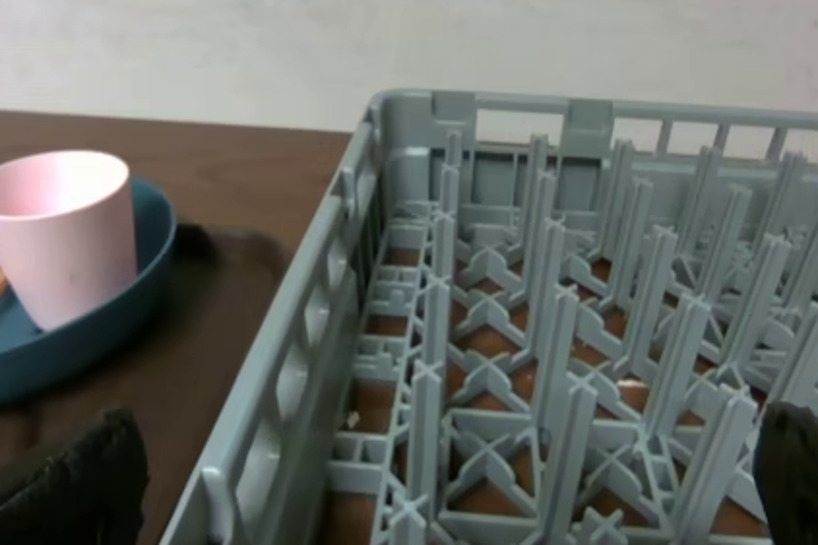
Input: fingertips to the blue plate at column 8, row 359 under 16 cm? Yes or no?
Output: no
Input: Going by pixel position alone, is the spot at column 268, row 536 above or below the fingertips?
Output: below
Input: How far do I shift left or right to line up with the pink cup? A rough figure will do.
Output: left 19 cm
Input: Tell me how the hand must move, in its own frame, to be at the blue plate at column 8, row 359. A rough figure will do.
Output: left 19 cm, down 10 cm, forward 16 cm
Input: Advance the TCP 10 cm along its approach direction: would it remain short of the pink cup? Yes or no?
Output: yes
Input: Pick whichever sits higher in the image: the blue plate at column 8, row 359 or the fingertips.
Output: the blue plate at column 8, row 359
